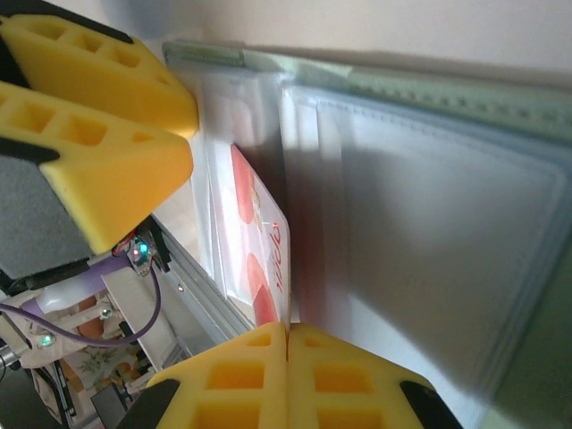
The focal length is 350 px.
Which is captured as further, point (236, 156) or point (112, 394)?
point (112, 394)

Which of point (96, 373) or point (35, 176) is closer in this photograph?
point (35, 176)

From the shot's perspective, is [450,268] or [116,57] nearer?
[450,268]

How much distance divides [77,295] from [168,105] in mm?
802

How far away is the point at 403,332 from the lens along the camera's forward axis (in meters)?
0.093

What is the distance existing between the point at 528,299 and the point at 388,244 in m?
0.030

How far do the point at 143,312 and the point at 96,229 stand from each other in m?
0.704

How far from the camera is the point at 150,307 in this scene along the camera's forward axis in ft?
2.411

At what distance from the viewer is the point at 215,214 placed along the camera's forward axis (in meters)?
0.144

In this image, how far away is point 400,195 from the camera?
0.074 m

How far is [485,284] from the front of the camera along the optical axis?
2.65 inches

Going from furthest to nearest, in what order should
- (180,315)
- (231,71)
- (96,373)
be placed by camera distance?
(96,373) > (180,315) > (231,71)

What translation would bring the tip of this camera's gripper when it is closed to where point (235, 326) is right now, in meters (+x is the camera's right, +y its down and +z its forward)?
(-0.040, 0.055, 0.183)

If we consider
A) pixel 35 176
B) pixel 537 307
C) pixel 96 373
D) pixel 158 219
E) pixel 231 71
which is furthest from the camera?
pixel 96 373

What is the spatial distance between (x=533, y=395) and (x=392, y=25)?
0.077 meters

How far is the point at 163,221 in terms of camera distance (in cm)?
31.7

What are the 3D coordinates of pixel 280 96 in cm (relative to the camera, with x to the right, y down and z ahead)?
(-0.1, -3.1, 9.3)

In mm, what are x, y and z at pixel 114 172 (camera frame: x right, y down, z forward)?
(-45, -11, 93)

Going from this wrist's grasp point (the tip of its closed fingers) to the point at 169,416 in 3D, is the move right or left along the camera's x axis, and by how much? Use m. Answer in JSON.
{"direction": "left", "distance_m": 0.019}

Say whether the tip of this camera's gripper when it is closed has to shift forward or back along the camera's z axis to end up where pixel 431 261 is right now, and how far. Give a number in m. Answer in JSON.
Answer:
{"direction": "back", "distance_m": 0.019}

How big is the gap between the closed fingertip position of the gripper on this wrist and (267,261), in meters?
0.022

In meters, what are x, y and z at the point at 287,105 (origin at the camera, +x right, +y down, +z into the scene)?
(0.001, -0.029, 0.091)

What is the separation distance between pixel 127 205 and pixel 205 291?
0.226 meters

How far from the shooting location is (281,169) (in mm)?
104

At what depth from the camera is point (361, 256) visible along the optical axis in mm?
92

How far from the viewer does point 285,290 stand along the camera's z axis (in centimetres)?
8.6

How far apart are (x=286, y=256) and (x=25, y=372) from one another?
1091mm
